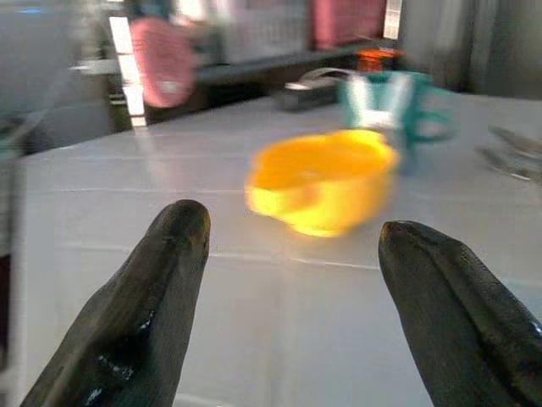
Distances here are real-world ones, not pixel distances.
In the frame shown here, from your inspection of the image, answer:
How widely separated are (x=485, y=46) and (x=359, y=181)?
2.947 ft

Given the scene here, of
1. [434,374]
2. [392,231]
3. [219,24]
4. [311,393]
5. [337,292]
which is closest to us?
[434,374]

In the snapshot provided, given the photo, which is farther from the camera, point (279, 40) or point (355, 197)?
point (279, 40)

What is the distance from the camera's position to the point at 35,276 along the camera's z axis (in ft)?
0.910

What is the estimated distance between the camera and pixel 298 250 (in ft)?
0.891

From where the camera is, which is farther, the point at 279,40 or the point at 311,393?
the point at 279,40

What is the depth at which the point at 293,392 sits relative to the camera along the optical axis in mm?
168

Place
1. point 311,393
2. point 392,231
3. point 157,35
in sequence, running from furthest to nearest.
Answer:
point 157,35, point 311,393, point 392,231

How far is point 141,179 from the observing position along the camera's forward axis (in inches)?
17.29

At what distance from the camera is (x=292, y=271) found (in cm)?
25.0

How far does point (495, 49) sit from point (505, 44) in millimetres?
21

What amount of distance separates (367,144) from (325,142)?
39 millimetres

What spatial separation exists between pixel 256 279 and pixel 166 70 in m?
0.521

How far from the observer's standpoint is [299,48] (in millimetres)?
846

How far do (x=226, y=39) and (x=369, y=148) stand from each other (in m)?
0.570

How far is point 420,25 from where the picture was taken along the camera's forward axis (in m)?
0.954

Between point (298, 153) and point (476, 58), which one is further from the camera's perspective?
point (476, 58)

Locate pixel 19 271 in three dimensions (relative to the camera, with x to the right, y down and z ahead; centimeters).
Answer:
(-21.5, 6.0, 29.1)

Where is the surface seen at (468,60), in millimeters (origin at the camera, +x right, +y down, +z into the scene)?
(517, -369, 905)

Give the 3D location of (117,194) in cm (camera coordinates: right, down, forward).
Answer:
(-18.3, -0.7, 40.6)

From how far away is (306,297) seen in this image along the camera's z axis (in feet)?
0.742

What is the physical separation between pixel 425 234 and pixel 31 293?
0.286 m

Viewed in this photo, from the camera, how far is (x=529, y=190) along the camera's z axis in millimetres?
322
